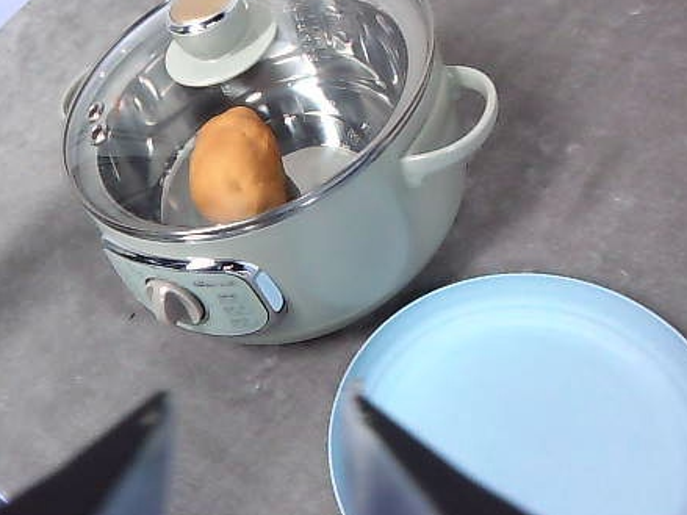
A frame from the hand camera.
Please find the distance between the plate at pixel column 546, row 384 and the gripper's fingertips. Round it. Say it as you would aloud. thirty-one centimetres
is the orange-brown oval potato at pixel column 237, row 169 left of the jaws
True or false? true
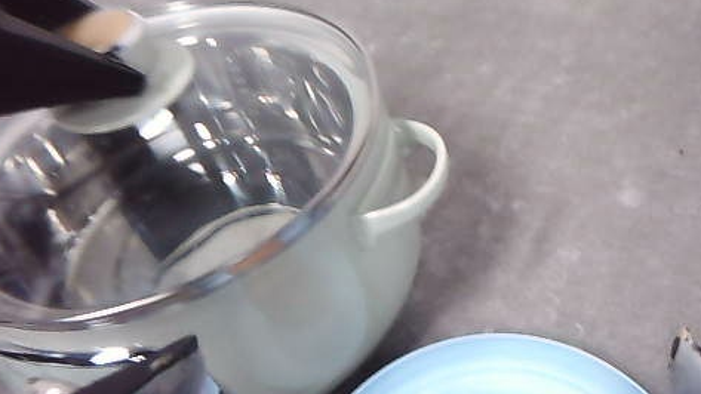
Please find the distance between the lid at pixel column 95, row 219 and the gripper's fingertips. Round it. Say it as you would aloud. thirty-five centimetres
